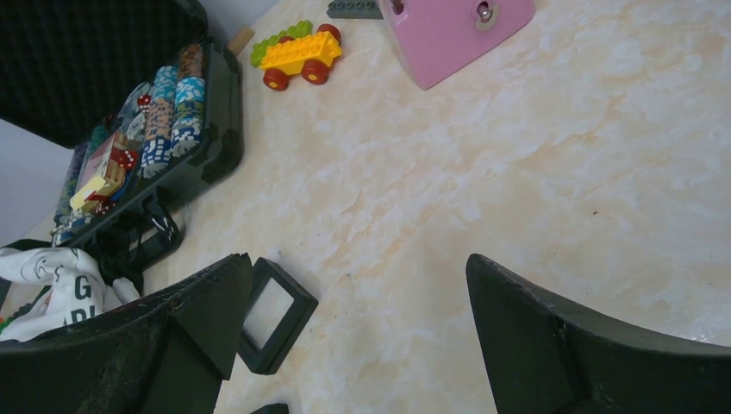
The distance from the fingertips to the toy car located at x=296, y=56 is 329 mm.
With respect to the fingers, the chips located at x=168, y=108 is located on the left.
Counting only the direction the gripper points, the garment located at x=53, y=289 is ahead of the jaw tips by 120 mm.
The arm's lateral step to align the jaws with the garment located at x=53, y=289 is 348 mm to the left.
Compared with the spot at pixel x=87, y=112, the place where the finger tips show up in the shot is lower.
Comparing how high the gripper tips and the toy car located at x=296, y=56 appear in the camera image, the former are lower.
